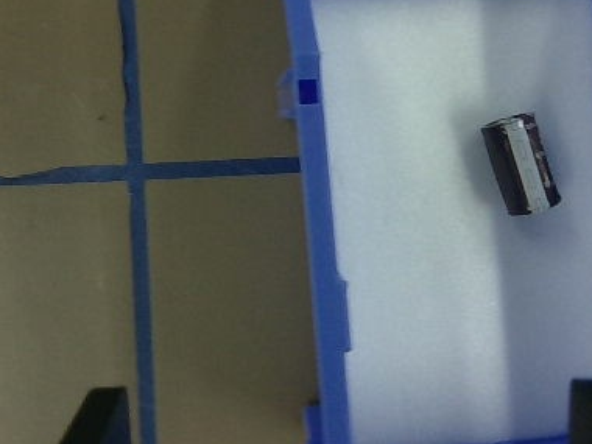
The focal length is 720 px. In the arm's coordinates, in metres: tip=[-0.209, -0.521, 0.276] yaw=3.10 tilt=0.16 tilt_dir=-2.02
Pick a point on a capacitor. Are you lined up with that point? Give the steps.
Capacitor: at (516, 155)
Going straight down, the gripper lands at: (284, 252)
Error right in the image: about 0.137 m
Error up in the image: about 0.056 m
Image right, in the arm's axes = (cos(yaw), sin(yaw)) = (cos(3.10), sin(3.10)) = (-0.999, 0.042)
Image up, in the arm's axes = (-sin(yaw), cos(yaw)) = (-0.042, -0.999)
Move = error right * image right + error up * image up = 0.137 * (-0.999, 0.042) + 0.056 * (-0.042, -0.999) = (-0.139, -0.050) m
Target = tip + move = (-0.209, -0.521) + (-0.139, -0.050) = (-0.348, -0.571) m
Distance to move = sqrt((-0.139)^2 + (-0.050)^2) = 0.148 m
Lined up (within 0.02 m)? 0.148 >= 0.02, so no
